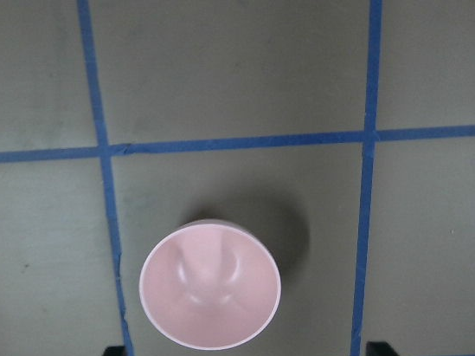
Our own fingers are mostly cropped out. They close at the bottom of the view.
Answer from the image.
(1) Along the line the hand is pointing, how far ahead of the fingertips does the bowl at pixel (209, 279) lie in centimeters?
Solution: 23.3 cm forward.
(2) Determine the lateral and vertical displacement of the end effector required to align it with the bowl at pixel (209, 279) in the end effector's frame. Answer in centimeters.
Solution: 1.9 cm left / 3.6 cm down.
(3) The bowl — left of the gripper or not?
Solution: Yes.
